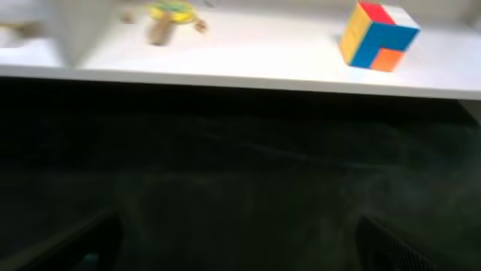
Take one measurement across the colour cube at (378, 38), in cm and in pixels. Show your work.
Physical size ≈ 6.1 cm
Edges: (348, 25), (406, 50)
Apparent size = √((406 − 348)² + (50 − 25)²) = 63 px
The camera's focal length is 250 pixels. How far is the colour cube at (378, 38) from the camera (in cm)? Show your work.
Distance = focal length × physical size / apparent size = 250 × 6.1 / 63 = 24.2 cm
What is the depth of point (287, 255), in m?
0.212
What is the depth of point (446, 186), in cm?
28.5
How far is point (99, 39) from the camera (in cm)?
24.4
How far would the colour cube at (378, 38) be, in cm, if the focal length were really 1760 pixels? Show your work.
Distance = focal length × physical size / apparent size = 1760 × 6.1 / 63 = 170.4 cm
